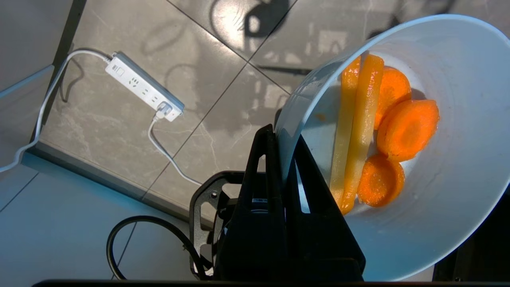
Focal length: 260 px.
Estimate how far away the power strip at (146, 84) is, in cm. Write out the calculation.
Actual size ≈ 6.1 cm
Opposite edges: (138, 96), (152, 78)
Size in the image = √((152 - 138)² + (96 - 78)²) = 23 px
Distance = focal length · actual size / size in the image = 260 · 6.1 / 23 = 69.0 cm
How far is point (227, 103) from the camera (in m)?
0.735
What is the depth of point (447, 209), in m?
0.143
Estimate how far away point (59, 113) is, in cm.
75.9
